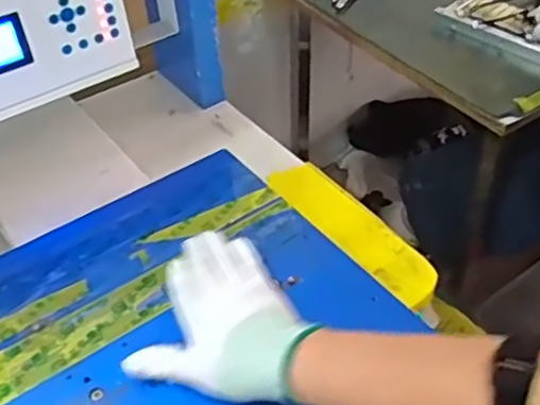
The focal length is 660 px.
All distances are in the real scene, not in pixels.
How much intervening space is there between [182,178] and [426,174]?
0.377 metres

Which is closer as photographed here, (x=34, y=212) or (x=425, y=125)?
(x=34, y=212)

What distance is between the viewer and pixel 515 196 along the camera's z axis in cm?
81.6

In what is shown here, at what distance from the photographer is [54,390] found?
0.491 meters

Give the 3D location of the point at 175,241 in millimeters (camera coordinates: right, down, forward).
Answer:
(-82, 34, 588)

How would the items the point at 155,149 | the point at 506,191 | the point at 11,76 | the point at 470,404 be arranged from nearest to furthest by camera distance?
the point at 470,404 < the point at 11,76 < the point at 155,149 < the point at 506,191

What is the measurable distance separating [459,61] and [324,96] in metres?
0.483

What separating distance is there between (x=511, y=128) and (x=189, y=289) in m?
0.372

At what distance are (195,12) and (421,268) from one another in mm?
361

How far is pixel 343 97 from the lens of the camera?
4.073 feet

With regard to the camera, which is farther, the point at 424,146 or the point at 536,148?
the point at 424,146

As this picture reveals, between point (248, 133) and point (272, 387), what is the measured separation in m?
0.379

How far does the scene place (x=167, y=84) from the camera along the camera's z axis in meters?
0.820

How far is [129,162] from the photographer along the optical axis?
0.696 m

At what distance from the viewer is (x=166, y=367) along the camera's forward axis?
0.480m

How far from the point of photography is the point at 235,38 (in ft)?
3.211

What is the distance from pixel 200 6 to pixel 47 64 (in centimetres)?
17.0

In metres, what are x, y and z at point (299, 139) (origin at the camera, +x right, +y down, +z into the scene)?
(0.052, -0.110, 1.153)

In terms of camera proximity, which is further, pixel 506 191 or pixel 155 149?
pixel 506 191

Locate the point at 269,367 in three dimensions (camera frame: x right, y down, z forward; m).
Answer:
(0.000, 0.107, 0.437)

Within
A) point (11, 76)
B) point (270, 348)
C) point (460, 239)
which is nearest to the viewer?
point (270, 348)

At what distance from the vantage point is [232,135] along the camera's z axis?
0.754m

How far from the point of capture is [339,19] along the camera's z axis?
834mm
